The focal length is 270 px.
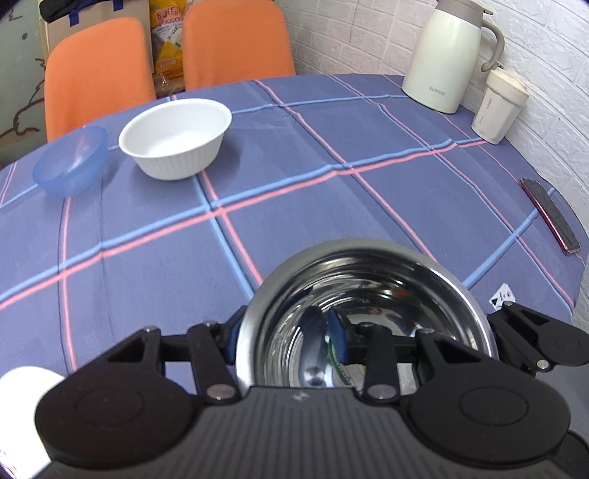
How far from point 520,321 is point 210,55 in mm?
915

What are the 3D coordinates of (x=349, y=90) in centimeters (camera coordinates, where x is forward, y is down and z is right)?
(43.5, -28.0, 8.3)

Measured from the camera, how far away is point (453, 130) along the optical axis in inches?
16.09

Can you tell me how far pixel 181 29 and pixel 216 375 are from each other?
1228mm

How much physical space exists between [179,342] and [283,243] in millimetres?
137

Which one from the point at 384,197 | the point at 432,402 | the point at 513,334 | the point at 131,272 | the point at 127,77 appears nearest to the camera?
the point at 432,402

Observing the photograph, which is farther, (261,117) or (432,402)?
(261,117)

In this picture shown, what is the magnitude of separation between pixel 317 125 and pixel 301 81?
0.166 meters

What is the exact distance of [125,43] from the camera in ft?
1.551

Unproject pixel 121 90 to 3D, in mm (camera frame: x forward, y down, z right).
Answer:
(548, -431, -508)

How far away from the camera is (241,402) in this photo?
0.056 metres

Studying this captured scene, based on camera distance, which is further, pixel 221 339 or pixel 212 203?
pixel 212 203

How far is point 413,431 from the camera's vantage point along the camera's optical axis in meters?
0.047

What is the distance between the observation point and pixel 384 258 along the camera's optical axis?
14.8 cm

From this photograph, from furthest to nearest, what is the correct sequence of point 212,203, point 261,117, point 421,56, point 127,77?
1. point 127,77
2. point 421,56
3. point 261,117
4. point 212,203

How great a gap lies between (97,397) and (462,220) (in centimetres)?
32.3

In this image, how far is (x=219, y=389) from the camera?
6.1 centimetres

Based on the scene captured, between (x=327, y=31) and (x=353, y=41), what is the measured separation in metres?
0.144

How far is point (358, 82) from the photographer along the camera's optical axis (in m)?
0.469

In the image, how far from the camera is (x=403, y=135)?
35.7cm

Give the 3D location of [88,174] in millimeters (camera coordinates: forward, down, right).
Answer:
(209, -71, -219)

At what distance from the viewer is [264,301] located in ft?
0.382

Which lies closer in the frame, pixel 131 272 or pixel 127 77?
pixel 131 272
